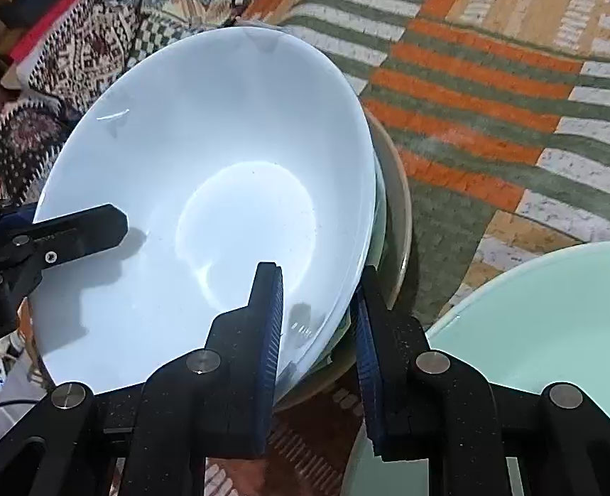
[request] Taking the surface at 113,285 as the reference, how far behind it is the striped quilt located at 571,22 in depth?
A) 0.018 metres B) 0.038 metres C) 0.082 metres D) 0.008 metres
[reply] B
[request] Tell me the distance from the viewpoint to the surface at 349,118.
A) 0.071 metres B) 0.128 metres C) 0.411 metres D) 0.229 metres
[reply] B
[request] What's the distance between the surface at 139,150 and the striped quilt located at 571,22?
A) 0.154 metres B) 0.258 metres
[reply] B
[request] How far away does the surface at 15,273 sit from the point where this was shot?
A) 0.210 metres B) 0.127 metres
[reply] B
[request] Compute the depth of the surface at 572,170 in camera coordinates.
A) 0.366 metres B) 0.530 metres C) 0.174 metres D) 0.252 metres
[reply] C
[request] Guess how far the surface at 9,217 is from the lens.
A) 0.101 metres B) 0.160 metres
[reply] B
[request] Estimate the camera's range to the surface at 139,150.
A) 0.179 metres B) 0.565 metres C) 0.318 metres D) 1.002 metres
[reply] A
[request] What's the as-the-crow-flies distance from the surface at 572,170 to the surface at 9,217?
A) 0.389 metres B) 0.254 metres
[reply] B
